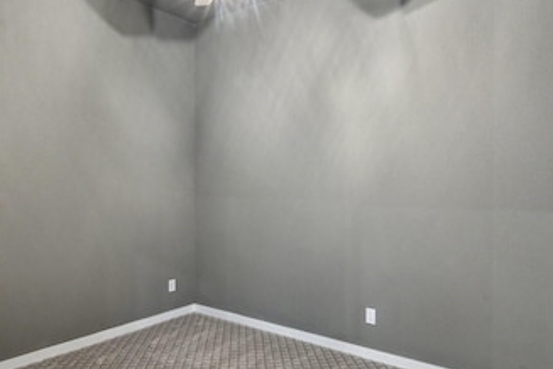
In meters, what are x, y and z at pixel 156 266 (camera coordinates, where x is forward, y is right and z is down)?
(4.27, -1.14, 0.77)

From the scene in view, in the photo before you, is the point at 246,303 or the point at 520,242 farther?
the point at 246,303

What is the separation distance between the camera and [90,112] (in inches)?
146

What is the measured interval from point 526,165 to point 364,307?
1.53m

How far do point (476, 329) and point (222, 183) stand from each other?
8.12ft

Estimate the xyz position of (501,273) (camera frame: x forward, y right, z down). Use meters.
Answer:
(3.04, 1.43, 0.57)

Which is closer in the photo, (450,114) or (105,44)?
(450,114)

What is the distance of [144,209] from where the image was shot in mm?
4180

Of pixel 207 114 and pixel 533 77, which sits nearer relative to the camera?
pixel 533 77

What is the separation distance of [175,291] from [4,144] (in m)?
2.08

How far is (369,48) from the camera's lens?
3.58 metres

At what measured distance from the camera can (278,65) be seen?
13.4 ft

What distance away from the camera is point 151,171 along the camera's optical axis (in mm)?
4248

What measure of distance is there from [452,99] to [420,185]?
629mm

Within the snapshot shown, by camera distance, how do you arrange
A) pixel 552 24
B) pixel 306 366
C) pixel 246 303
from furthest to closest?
pixel 246 303 → pixel 306 366 → pixel 552 24

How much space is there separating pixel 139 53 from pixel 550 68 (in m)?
3.20

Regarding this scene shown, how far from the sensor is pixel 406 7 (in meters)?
3.41

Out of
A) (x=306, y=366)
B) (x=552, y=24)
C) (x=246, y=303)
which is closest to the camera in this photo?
(x=552, y=24)

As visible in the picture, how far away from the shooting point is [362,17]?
361 cm

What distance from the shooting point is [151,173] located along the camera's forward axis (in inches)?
167

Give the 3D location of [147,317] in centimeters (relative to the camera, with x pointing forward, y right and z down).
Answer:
(418, -119, 121)

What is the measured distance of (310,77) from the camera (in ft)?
12.7

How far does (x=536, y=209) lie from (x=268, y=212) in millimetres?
2090
